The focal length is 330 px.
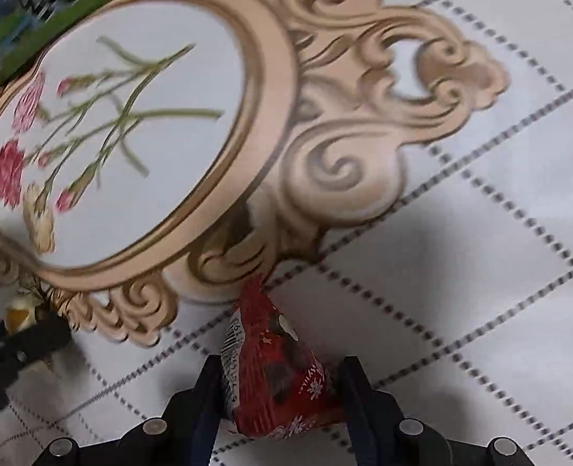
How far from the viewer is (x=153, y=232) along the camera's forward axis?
12.2 cm

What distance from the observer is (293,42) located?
10.6 cm

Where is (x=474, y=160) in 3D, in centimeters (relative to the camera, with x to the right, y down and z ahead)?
(6.3, -2.7, 9.7)

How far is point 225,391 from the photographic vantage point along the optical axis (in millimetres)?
93

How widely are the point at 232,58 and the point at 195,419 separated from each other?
121 mm

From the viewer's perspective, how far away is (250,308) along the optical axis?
104mm

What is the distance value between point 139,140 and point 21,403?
240mm

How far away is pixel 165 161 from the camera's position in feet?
0.39

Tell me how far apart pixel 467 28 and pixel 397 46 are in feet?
0.10

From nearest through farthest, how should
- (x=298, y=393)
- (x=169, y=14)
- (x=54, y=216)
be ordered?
(x=298, y=393) < (x=169, y=14) < (x=54, y=216)

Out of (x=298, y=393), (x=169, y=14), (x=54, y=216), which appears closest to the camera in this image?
(x=298, y=393)

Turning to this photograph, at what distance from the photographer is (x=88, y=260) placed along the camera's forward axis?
0.14m

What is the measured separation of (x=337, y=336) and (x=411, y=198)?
0.05m

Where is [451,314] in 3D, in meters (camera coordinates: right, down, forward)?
(0.056, 0.026, 0.099)

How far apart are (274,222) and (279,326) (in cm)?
3.5

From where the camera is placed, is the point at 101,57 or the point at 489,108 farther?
the point at 101,57

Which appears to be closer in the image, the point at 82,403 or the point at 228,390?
the point at 228,390

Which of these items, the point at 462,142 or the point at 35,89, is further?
the point at 35,89

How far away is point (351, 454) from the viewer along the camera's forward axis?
10.3 cm

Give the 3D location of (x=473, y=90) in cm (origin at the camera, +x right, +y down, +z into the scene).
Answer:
(6.5, -5.3, 9.4)

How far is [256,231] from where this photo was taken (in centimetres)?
11.3

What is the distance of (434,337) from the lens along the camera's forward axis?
10.0cm

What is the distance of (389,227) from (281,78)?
6.4 cm
